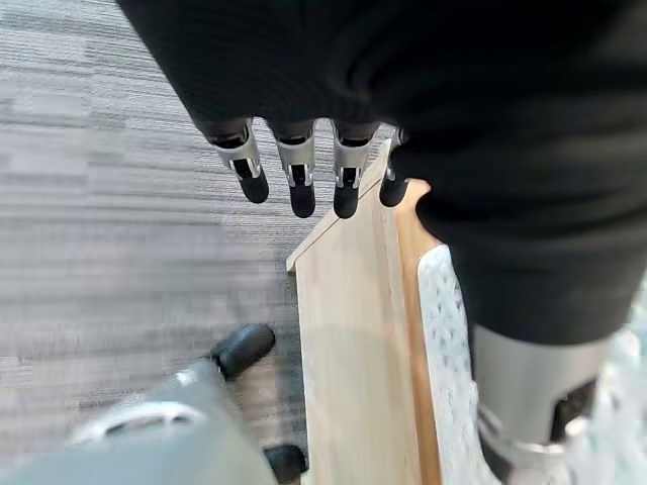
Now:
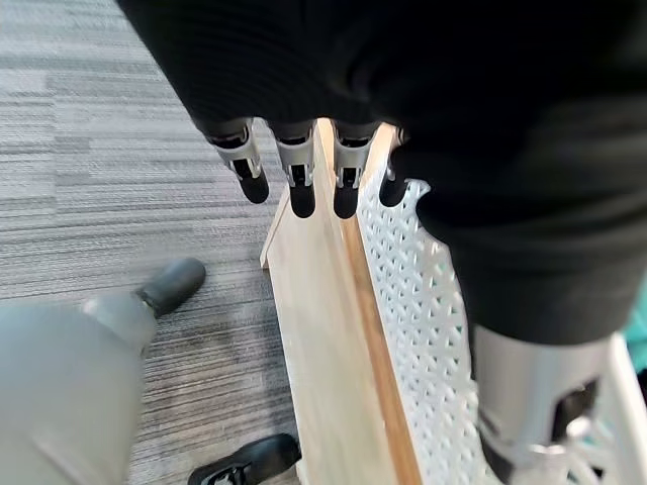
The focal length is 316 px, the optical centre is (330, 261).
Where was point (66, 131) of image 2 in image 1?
[102, 107]
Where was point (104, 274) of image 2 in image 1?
[129, 261]
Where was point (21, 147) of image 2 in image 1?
[55, 118]
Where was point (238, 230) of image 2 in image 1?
[267, 230]
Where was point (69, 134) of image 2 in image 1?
[105, 110]
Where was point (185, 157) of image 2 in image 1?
hidden
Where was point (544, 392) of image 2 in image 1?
on the gripper
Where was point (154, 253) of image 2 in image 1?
[181, 244]
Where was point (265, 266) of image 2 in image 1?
[291, 270]
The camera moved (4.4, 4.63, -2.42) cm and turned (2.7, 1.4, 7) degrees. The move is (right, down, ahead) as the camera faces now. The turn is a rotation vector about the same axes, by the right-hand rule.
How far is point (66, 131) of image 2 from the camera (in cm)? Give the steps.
Match in image 1: (102, 107)
Lens distortion: small
Without the rotation = (102, 107) rotated by (-2.7, -1.4, -7) degrees = (78, 151)
Parallax in y = 151 - 131 = 20 px
Pixels from centre = 151 - 261 = -110 px
Depth = (focal length * move down - pixels from centre * move ahead) / parallax = (316 * 4.63 - (-110) * (-2.42)) / 20 = (1463.08 - 266.2) / 20 = 1196.88 / 20 = 59.8 cm
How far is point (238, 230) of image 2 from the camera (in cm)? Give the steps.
Match in image 1: (267, 230)
Lens distortion: small
Without the rotation = (267, 230) rotated by (-2.7, -1.4, -7) degrees = (257, 253)
Parallax in y = 253 - 230 = 23 px
Pixels from centre = 253 - 261 = -8 px
Depth = (focal length * move down - pixels from centre * move ahead) / parallax = (316 * 4.63 - (-8) * (-2.42)) / 23 = (1463.08 - 19.36) / 23 = 1443.72 / 23 = 62.8 cm
